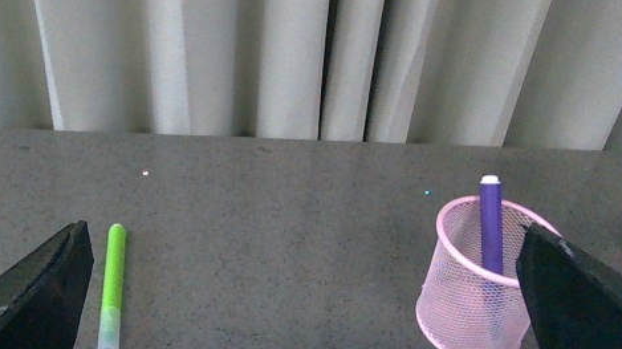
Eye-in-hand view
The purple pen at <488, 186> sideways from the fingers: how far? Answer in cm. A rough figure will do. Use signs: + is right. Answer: +17
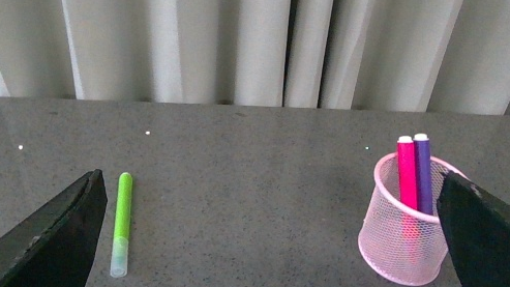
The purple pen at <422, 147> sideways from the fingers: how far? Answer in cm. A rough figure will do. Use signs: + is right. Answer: +17
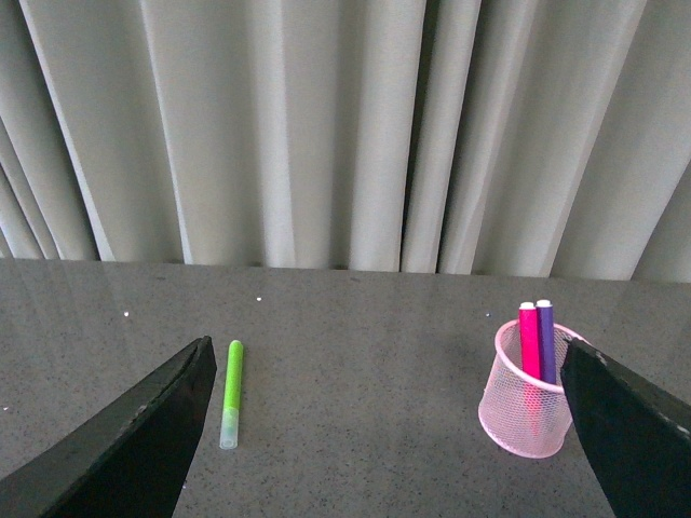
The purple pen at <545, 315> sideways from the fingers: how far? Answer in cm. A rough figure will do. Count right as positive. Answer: +17
